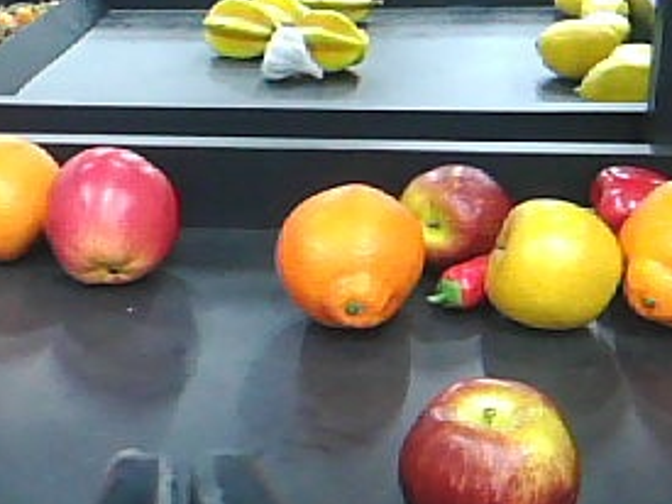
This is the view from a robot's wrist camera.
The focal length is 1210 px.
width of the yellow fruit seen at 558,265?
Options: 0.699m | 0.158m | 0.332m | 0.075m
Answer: 0.075m
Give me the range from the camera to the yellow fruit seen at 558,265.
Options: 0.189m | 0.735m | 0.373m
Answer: 0.735m
